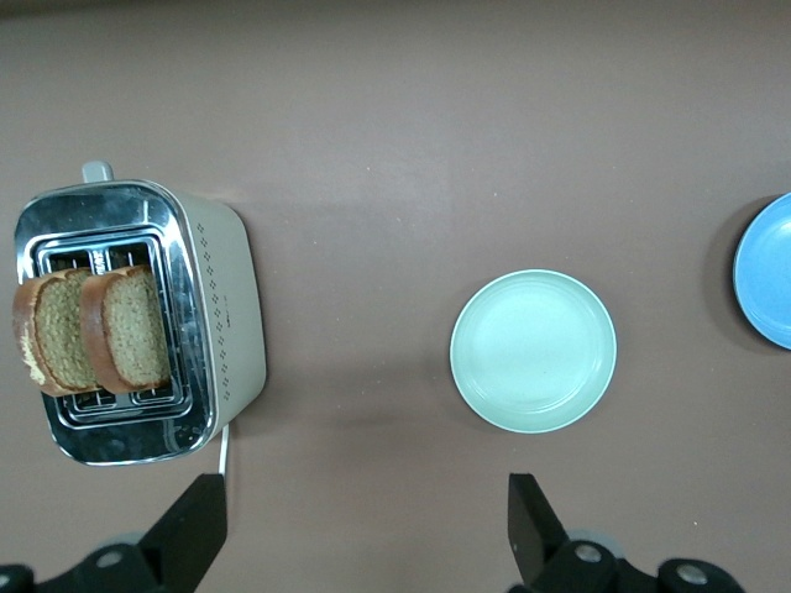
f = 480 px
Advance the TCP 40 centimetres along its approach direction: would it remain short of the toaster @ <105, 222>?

no

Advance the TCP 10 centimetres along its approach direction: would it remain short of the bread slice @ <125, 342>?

yes

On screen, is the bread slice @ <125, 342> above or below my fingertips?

In the picture, the bread slice @ <125, 342> is above the fingertips.

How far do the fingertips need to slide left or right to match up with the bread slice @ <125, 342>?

I'd say 213 millimetres to the left.

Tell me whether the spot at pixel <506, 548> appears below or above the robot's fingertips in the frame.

In the frame, the spot at pixel <506, 548> is below the robot's fingertips.

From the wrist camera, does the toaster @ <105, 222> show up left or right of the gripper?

That's left.

